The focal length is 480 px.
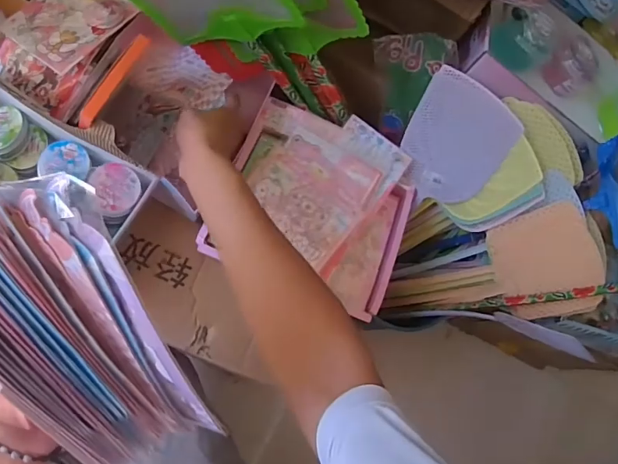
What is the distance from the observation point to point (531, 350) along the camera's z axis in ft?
3.587

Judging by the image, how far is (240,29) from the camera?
50.9 cm

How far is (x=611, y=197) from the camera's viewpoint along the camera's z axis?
0.579 m

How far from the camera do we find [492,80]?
61.6 centimetres

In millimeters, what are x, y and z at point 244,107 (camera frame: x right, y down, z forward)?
(-81, -163, 616)

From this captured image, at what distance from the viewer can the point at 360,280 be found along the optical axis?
2.146 feet

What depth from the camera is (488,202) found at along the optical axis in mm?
667

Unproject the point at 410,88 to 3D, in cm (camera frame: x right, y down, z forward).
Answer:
(14.8, -19.1, 63.6)

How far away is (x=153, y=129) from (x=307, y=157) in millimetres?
211

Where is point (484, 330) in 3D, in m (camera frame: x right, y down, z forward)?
(0.441, 0.234, 1.108)

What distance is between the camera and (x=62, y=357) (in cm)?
25.1

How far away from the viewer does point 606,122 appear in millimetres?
760

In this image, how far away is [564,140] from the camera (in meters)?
0.606
